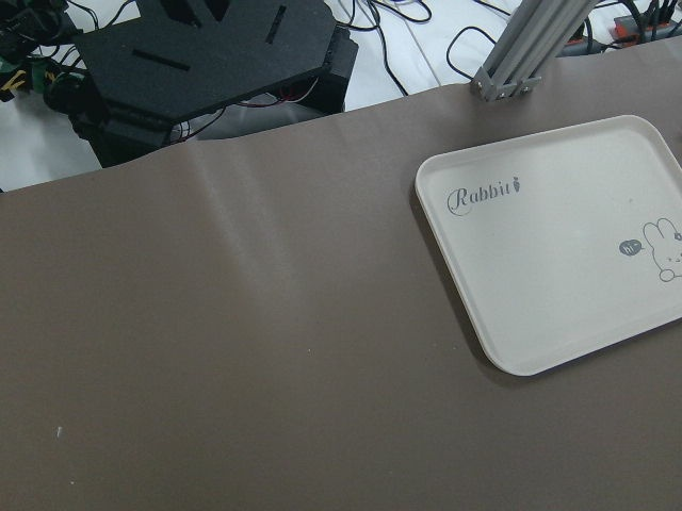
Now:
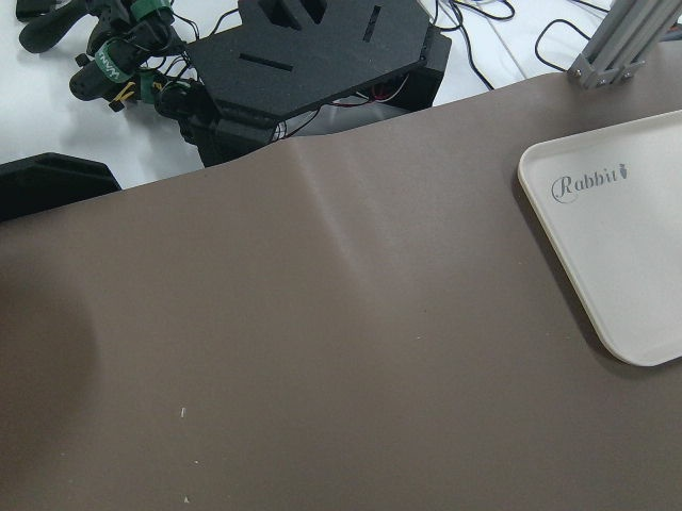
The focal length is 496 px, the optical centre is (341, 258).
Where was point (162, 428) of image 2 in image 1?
[35, 449]
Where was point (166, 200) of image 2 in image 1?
[48, 205]
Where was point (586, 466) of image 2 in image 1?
[463, 472]
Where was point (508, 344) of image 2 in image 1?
[397, 355]
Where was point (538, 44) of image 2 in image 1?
[450, 50]
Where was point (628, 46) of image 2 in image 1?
[524, 63]
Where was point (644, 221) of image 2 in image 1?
[532, 234]
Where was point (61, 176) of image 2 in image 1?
out of view
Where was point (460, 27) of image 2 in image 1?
[377, 27]
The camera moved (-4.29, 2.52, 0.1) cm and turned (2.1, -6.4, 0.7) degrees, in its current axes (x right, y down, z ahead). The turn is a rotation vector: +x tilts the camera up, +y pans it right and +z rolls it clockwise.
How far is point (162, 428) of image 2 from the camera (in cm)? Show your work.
Same point in image 1: (35, 449)
Lens distortion: small
Without the rotation = (35, 449) rotated by (-2.1, 6.4, -0.7) degrees = (105, 461)
Shift in x = 105 - 162 = -57 px
Pixels from centre = 105 - 341 = -236 px
Depth = (focal length * move right - pixels from centre * move ahead) / shift = (496 * (-4.29) - (-236) * 0.1) / (-57) = (-2127.84 - (-23.6)) / (-57) = -2104.24 / (-57) = 36.9 cm
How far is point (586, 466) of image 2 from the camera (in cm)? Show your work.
Same point in image 1: (463, 472)
Lens distortion: small
Without the rotation = (463, 472) rotated by (-2.1, 6.4, -0.7) degrees = (529, 500)
Shift in x = 529 - 586 = -57 px
Pixels from centre = 529 - 341 = 188 px
Depth = (focal length * move right - pixels from centre * move ahead) / shift = (496 * (-4.29) - 188 * 0.1) / (-57) = (-2127.84 - 18.8) / (-57) = -2146.64 / (-57) = 37.7 cm
